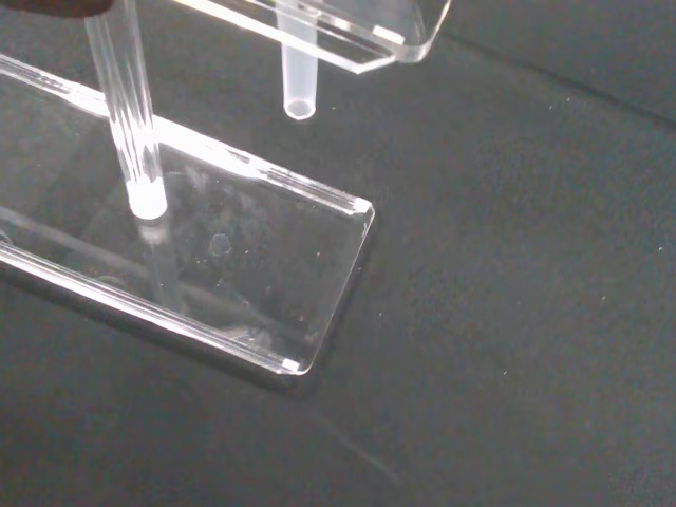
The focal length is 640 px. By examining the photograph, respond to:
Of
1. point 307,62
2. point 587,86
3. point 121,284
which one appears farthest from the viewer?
point 587,86

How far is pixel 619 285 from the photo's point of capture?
1.102 feet

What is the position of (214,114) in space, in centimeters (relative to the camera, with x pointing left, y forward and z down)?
(6.7, 34.5, -7.5)

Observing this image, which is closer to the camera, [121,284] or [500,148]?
[121,284]

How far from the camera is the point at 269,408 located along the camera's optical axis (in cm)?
27.7

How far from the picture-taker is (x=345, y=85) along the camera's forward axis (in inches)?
14.53

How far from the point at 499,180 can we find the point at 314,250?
11.5 cm

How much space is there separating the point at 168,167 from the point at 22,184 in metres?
0.066

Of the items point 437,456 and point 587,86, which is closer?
point 437,456

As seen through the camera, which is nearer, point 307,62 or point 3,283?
point 307,62

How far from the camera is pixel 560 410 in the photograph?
0.299 meters

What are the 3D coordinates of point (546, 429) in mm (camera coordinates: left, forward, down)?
(-93, 294, 79)

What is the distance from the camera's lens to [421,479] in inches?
10.80

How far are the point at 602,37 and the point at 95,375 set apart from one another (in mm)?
365

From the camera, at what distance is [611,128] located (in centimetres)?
38.6

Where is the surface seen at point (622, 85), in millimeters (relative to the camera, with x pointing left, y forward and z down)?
(-175, 405, -106)

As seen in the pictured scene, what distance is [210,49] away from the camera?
365 mm

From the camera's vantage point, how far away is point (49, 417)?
0.261 metres

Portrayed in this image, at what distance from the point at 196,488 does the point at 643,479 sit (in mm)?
195

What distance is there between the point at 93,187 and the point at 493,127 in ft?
0.718

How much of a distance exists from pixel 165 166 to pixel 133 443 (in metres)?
0.134

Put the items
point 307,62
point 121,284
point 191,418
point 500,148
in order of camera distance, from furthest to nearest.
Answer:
point 500,148, point 121,284, point 191,418, point 307,62

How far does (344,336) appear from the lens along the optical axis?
298 mm
